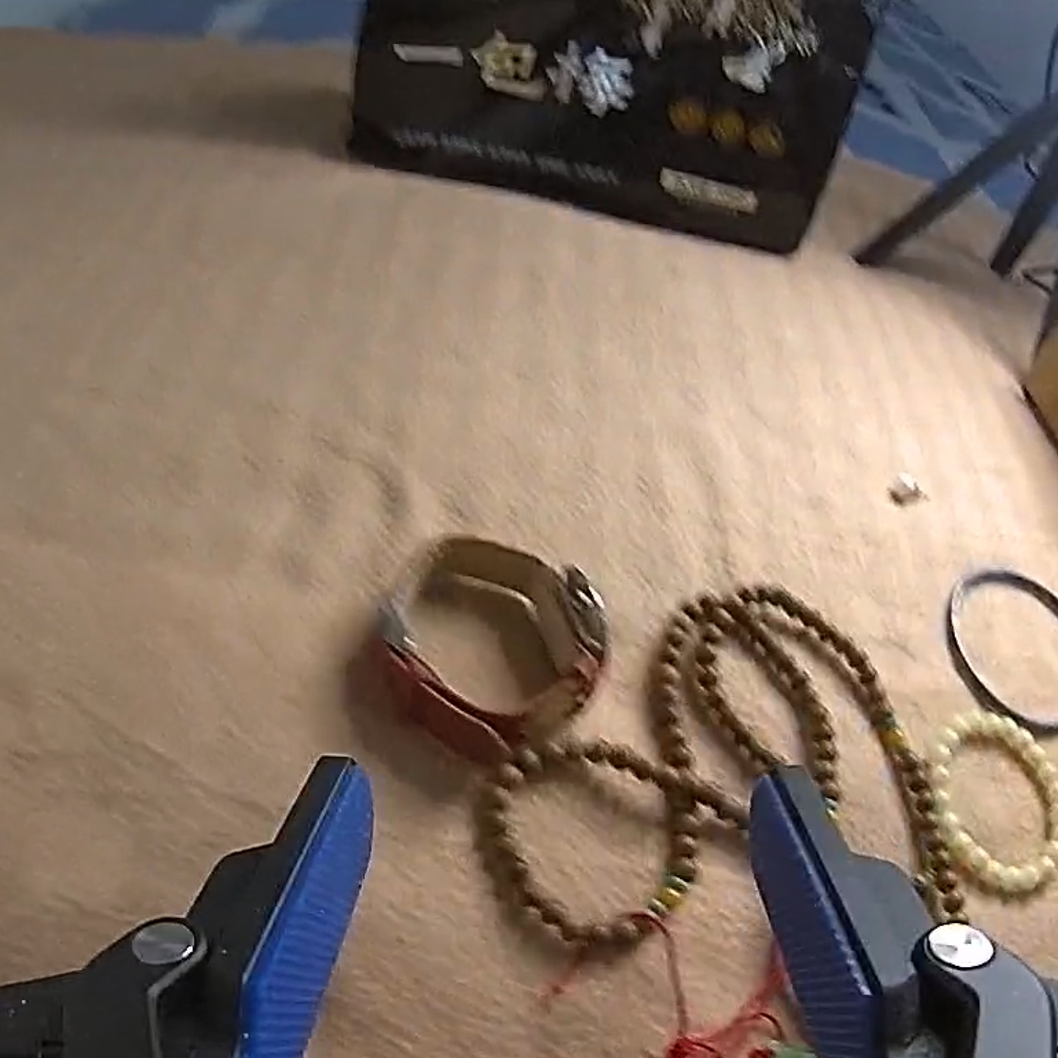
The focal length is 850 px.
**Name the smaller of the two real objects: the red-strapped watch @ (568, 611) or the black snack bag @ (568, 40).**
the red-strapped watch

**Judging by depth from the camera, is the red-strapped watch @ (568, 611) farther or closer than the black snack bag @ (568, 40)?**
closer

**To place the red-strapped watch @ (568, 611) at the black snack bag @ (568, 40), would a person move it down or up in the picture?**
up

